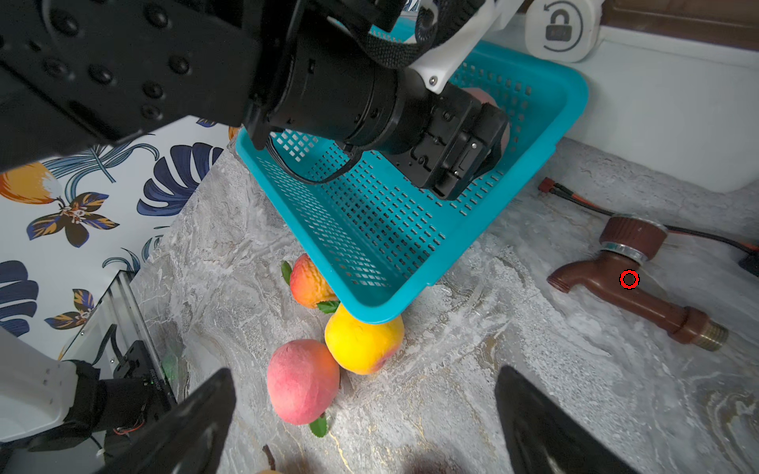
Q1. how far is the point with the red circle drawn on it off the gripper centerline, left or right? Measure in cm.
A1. Right 21.7 cm

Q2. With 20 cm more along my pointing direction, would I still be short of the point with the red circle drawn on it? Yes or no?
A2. No

